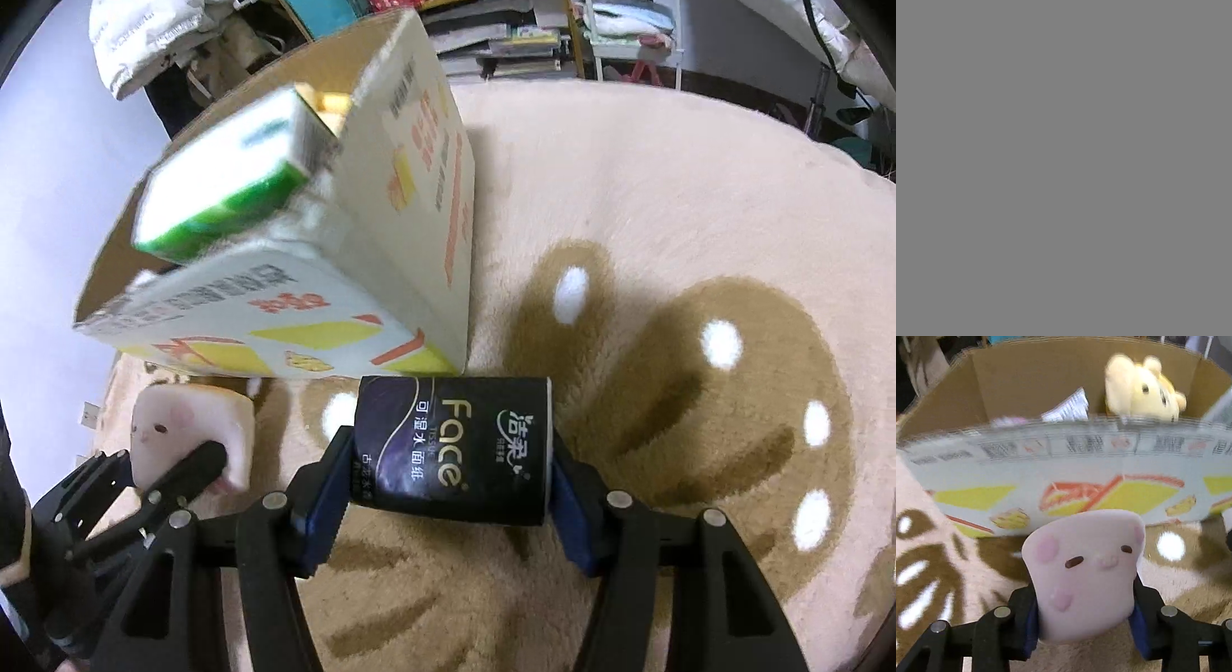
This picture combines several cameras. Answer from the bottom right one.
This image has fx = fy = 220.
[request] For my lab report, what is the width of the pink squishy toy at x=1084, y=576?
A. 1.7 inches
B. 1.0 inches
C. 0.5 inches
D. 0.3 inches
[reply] A
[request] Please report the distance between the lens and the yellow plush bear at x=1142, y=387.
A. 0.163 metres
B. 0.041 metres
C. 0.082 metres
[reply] A
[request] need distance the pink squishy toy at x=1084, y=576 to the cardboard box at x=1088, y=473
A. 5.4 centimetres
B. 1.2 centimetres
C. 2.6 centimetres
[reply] A
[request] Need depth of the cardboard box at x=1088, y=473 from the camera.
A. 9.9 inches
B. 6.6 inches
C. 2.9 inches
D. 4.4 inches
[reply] D
